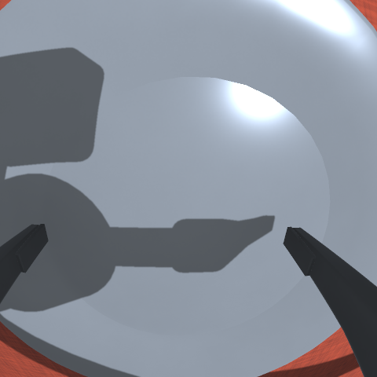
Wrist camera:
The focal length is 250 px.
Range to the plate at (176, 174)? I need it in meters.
~0.105m.
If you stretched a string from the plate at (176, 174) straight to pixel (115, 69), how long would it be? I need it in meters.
~0.050m.
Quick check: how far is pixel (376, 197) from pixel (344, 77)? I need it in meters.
~0.069m.
